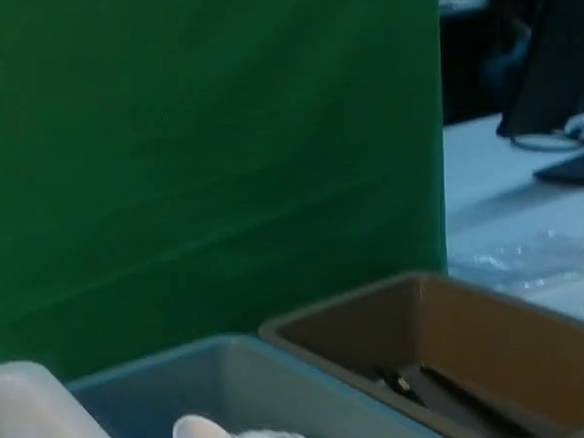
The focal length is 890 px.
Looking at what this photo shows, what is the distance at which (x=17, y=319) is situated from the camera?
663 mm

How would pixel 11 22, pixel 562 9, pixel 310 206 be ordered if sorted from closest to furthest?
pixel 11 22 → pixel 310 206 → pixel 562 9

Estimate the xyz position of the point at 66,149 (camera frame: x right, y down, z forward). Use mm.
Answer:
(-167, -51, 655)

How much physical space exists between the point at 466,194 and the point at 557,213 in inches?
6.67

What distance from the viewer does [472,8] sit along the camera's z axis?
5.346 metres

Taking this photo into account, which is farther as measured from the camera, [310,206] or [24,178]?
[310,206]

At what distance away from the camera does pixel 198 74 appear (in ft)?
2.348

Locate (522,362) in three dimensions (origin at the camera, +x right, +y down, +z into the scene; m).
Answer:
(0.210, 0.132, 0.830)

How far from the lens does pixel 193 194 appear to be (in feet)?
2.438

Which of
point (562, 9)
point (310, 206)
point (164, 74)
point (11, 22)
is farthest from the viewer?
point (562, 9)

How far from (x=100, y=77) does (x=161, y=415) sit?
0.938ft

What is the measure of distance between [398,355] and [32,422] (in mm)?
447

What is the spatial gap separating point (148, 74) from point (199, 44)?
5.1 centimetres

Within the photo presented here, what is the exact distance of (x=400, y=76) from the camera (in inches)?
34.35

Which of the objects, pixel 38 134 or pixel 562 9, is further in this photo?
pixel 562 9

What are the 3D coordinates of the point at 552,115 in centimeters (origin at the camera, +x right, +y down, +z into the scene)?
(42.8, -17.0, 152.4)

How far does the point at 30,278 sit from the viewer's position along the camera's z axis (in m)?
0.662

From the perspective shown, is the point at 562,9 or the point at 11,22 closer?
the point at 11,22

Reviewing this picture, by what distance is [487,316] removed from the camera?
862 mm

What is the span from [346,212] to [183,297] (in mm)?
196

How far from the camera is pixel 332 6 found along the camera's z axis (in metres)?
0.791

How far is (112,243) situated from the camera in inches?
27.64

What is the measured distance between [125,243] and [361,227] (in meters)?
0.272
